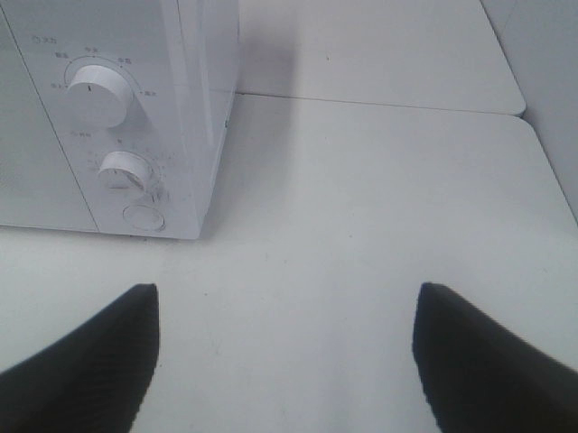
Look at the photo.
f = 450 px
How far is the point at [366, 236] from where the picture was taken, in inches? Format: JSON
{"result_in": 18.1}
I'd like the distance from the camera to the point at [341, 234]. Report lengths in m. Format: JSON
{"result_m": 0.459}
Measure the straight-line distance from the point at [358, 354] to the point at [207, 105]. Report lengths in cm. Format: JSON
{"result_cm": 24.9}
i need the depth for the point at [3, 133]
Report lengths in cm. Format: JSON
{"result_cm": 33.2}
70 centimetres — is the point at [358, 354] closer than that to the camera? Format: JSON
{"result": true}
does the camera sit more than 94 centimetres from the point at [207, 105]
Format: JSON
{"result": false}
